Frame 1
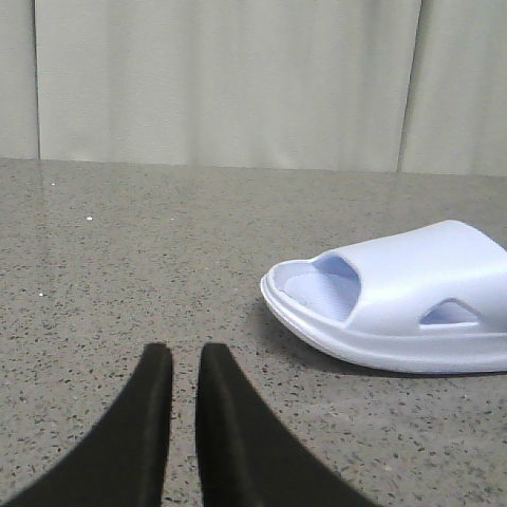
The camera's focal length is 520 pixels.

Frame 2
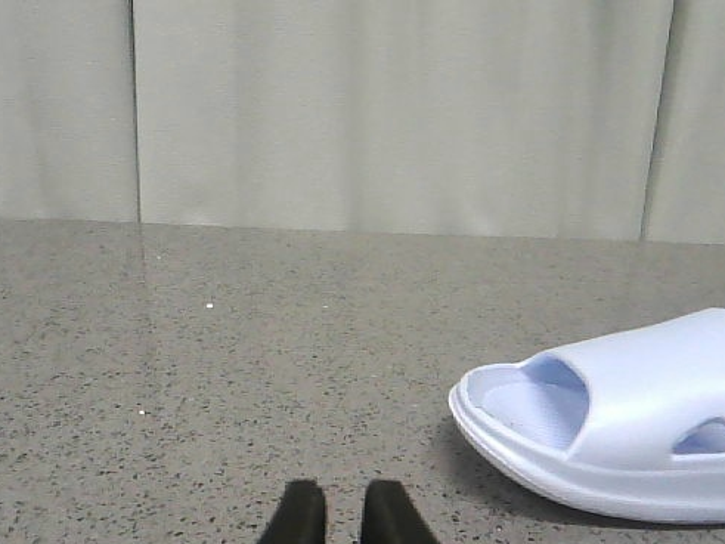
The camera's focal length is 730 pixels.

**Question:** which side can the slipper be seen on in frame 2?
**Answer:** right

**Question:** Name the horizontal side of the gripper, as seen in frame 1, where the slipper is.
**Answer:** right

